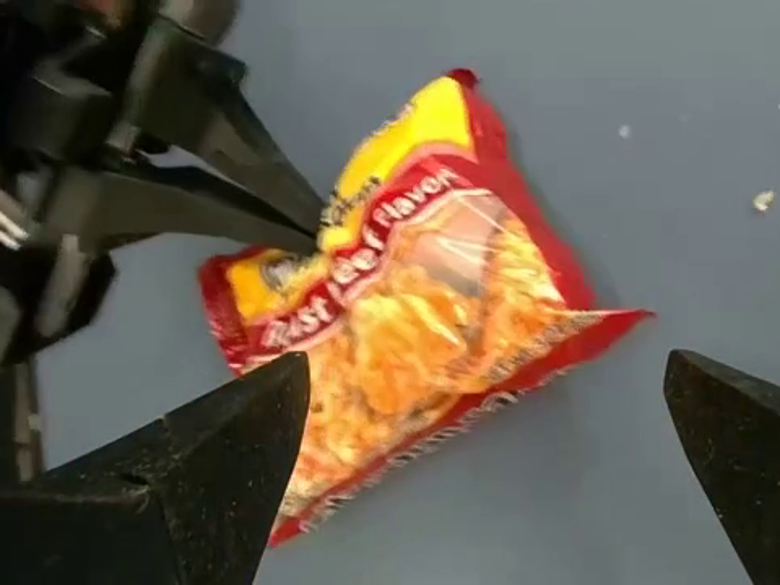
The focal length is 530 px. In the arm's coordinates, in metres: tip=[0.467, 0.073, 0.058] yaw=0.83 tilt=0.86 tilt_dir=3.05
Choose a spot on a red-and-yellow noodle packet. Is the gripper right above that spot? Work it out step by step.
Red-and-yellow noodle packet: at (437, 314)
Spot straight below the gripper: (594, 400)
Error right in the picture ≈ -0.031 m
Error up in the picture ≈ 0.022 m
Picture right, in the arm's axes = (cos(yaw), sin(yaw)) = (cos(0.83), sin(0.83)) = (0.675, 0.738)
Picture up, in the arm's axes = (-sin(yaw), cos(yaw)) = (-0.738, 0.675)
Move = error right × picture right + error up × picture up = -0.031 × (0.675, 0.738) + 0.022 × (-0.738, 0.675) = (-0.037, -0.008) m
New position = tip + move = (0.467, 0.073) + (-0.037, -0.008) = (0.430, 0.065) m
Distance to move = √((-0.037)² + (-0.008)²) = 0.038 m
Lined up (within 0.02 m)? 0.038 ≥ 0.02, so no
